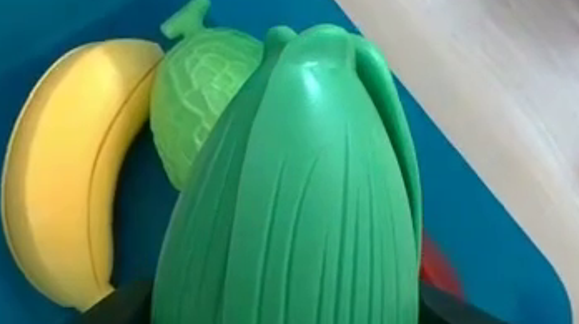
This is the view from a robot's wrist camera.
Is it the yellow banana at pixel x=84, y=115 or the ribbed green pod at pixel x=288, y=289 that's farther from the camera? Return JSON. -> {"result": "yellow banana"}
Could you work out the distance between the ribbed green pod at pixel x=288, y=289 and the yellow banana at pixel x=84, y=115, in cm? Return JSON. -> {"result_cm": 10.5}
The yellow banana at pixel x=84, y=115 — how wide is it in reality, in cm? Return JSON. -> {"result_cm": 3.2}
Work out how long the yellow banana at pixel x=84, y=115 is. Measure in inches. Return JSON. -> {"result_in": 3.1}
